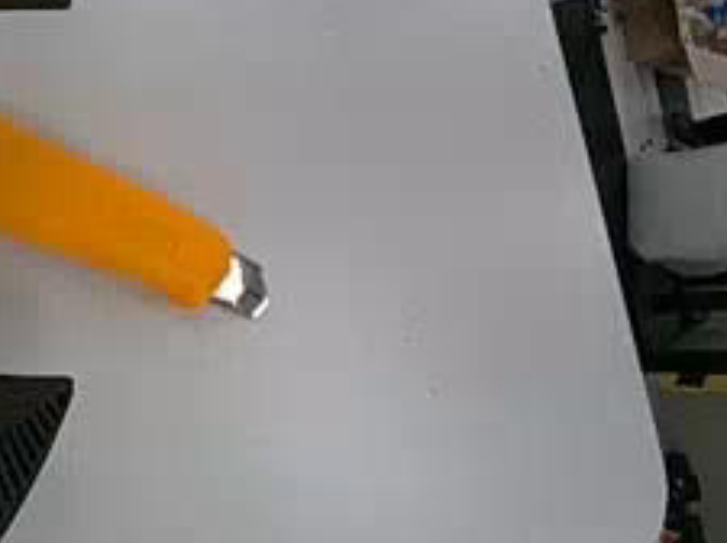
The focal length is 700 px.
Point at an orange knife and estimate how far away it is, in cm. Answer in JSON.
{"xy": [27, 192], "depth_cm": 19.8}
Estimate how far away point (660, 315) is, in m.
2.235
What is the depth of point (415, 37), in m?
0.366
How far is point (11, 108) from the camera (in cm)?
21.6
